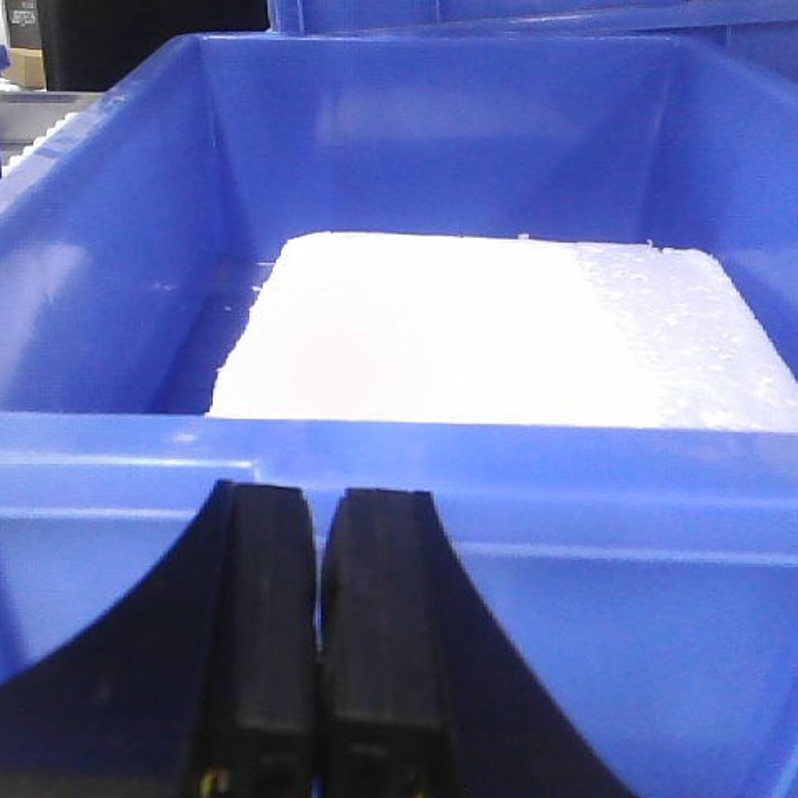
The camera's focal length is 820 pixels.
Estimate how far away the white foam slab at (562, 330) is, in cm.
38.2
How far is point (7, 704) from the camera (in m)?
0.071
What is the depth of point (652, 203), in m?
0.561
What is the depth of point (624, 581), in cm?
17.6
